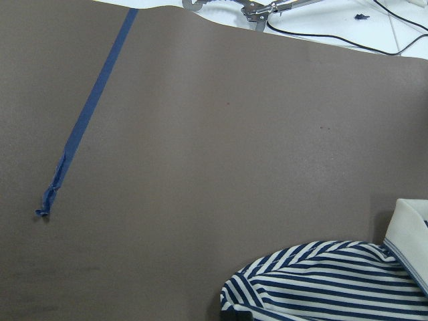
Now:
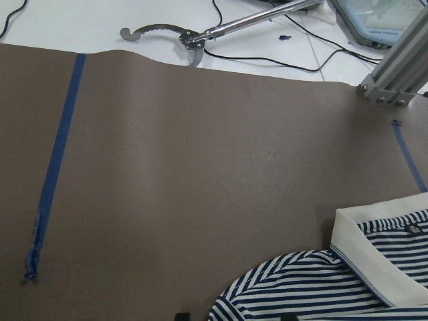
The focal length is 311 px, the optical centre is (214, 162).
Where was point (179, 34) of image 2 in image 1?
[242, 5]
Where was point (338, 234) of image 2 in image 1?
[396, 227]
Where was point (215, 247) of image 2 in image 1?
[242, 218]
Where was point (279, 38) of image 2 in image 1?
[355, 17]
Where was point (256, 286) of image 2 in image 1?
[283, 270]
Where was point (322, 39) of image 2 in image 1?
[407, 22]
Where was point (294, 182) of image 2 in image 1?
[348, 163]
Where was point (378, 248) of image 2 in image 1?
out of view
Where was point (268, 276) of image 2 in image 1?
[299, 261]
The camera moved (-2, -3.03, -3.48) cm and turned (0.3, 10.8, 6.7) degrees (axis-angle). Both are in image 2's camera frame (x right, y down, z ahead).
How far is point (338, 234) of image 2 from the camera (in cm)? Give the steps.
Same point in image 1: (396, 227)
Lens distortion: small
With the camera's turn undone = (396, 227) rotated by (-0.3, -10.8, -6.7) degrees = (330, 206)
Shift in y = 206 - 234 = -28 px
Pixels from centre = 206 - 162 = 44 px
Depth = (focal length * move down - pixels from centre * move ahead) / shift = (311 * (-3.03) - 44 * (-3.48)) / (-28) = (-942.33 - (-153.12)) / (-28) = -789.21 / (-28) = 28.2 cm
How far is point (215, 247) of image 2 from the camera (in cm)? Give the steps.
Same point in image 1: (242, 218)
Lens distortion: small
With the camera's turn undone = (242, 218) rotated by (-0.3, -10.8, -6.7) degrees = (190, 219)
Shift in y = 219 - 247 = -28 px
Pixels from centre = 219 - 162 = 57 px
Depth = (focal length * move down - pixels from centre * move ahead) / shift = (311 * (-3.03) - 57 * (-3.48)) / (-28) = (-942.33 - (-198.36)) / (-28) = -743.97 / (-28) = 26.6 cm
